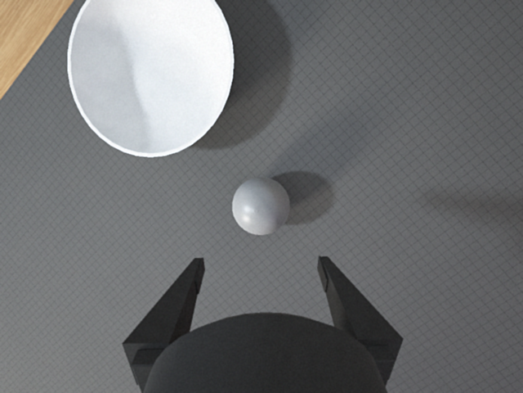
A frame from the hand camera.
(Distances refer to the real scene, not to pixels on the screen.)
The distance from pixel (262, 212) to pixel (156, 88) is 18.5 cm.
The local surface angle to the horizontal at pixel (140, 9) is 48°.
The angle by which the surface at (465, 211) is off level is 0°.
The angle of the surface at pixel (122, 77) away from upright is 58°.
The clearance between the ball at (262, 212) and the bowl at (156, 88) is 5.8 cm.
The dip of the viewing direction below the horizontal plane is 78°.
